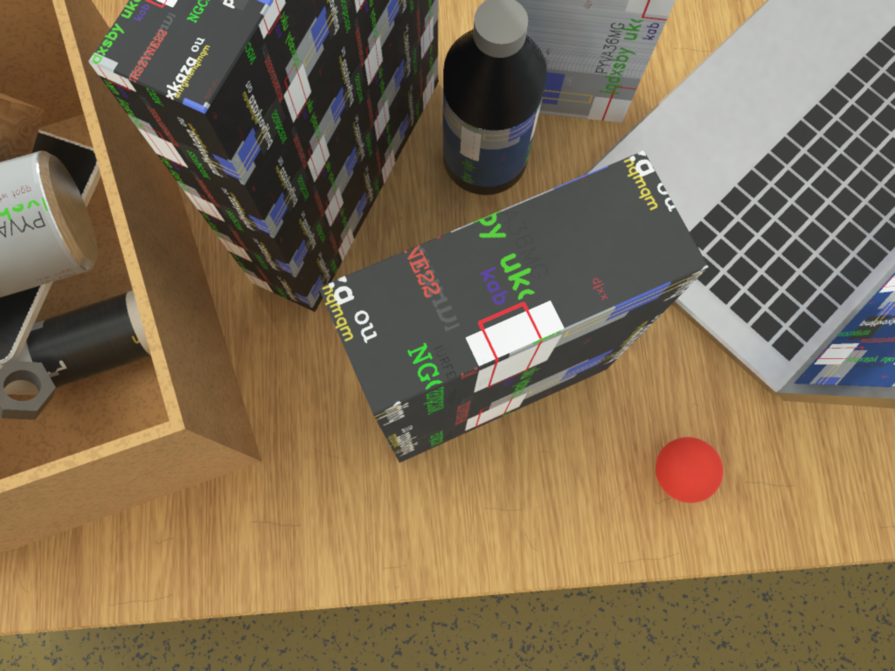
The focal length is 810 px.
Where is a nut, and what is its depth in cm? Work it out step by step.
Position in the image: (29, 375)
Endpoints: (26, 418), (28, 361)
Span in pixels = √((28 − 26)² + (418 − 361)²) = 57 px
Real span ≈ 3.5 cm
Distance = focal length × real span ÷ span in pixels = 810 × 3.5 ÷ 57 = 49.7 cm
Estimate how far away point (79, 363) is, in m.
0.524
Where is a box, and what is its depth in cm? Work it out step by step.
Position in the image: (513, 304)
Endpoints: (357, 375), (689, 232)
Span in pixels = √((689 − 357)² + (375 − 232)²) = 361 px
Real span ≈ 15.8 cm
Distance = focal length × real span ÷ span in pixels = 810 × 15.8 ÷ 361 = 35.5 cm
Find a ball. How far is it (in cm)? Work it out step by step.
Position in the image: (689, 469)
Endpoints: (655, 470), (723, 470)
Span in pixels = 723 − 655 = 68 px
Real span ≈ 4.1 cm
Distance = focal length × real span ÷ span in pixels = 810 × 4.1 ÷ 68 = 48.8 cm
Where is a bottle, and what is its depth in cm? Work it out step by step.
Position in the image: (491, 100)
Endpoints: (443, 96), (541, 97)
Span in pixels = √((541 − 443)² + (97 − 96)²) = 98 px
Real span ≈ 6.0 cm
Distance = focal length × real span ÷ span in pixels = 810 × 6.0 ÷ 98 = 49.6 cm
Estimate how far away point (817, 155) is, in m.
0.594
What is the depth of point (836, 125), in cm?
60.0
